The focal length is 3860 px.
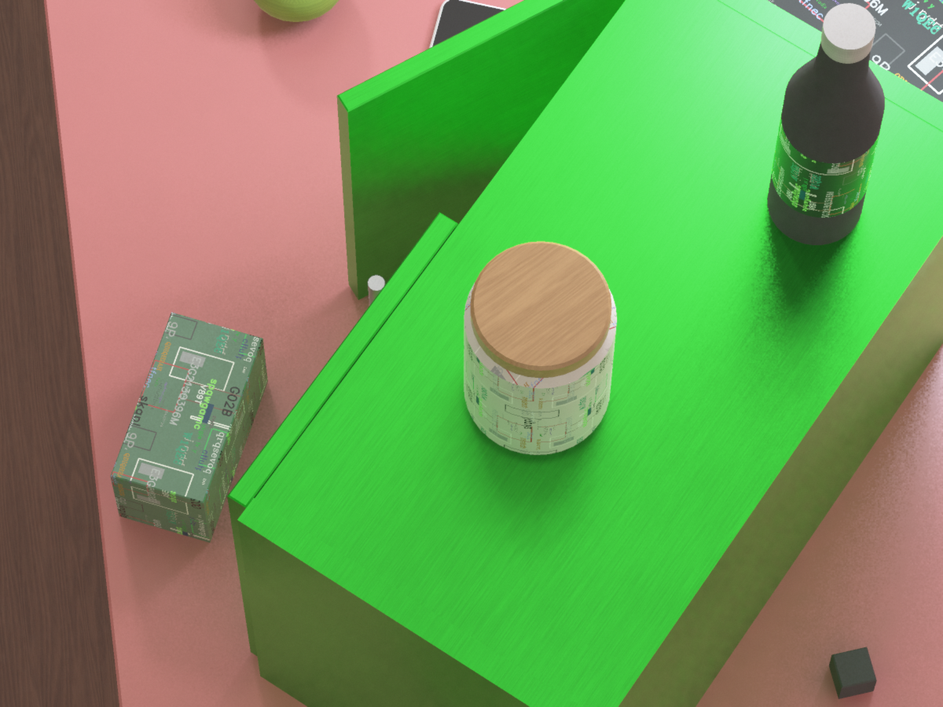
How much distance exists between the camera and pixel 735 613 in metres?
2.512

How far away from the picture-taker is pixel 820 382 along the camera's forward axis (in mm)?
2368

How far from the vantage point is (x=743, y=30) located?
2464mm

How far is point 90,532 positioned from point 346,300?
940mm

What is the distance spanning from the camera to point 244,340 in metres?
2.615

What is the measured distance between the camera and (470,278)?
2395 mm

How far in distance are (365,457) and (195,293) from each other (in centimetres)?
40.2

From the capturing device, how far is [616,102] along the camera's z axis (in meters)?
2.444

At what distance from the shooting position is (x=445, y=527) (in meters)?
2.329

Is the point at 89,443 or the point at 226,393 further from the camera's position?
the point at 89,443

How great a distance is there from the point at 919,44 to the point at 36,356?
3.865 feet

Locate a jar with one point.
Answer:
(538, 348)

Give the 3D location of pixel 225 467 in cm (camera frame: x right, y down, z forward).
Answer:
(-16.7, 7.7, 261.2)

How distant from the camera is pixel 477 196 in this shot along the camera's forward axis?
8.742 ft

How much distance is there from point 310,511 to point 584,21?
40.0 cm

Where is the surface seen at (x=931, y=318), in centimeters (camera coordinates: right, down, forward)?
(30.7, -2.3, 257.5)

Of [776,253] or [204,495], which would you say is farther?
[204,495]

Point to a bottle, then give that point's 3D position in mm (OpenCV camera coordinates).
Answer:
(828,133), at (210, -129, 2271)

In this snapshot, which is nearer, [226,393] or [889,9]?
[226,393]
